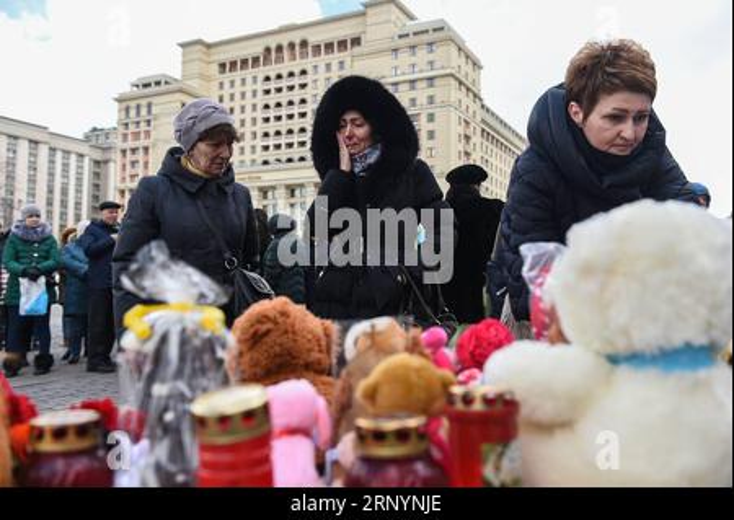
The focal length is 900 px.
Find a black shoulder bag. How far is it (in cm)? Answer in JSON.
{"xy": [238, 274], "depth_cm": 299.4}
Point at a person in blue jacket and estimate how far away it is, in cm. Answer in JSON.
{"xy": [586, 157], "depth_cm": 217.9}
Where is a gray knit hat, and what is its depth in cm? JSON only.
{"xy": [198, 121], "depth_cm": 291.7}
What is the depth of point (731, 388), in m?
1.318
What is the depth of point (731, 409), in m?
1.301
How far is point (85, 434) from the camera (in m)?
1.322
